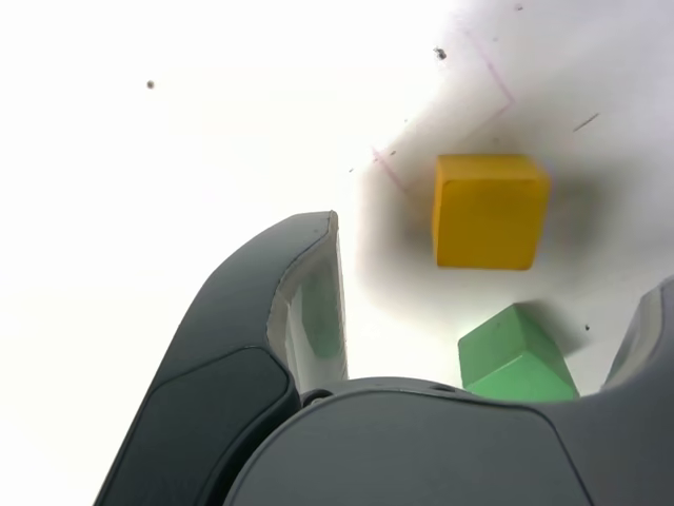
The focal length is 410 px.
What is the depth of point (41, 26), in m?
0.20
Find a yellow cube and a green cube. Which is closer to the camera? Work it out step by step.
Yellow cube: pixel (491, 209), depth ≈ 16.2 cm
Green cube: pixel (517, 353), depth ≈ 19.7 cm
Compare the depths: 16.2 < 19.7
Answer: yellow cube
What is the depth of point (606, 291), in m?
0.21
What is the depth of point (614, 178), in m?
0.19
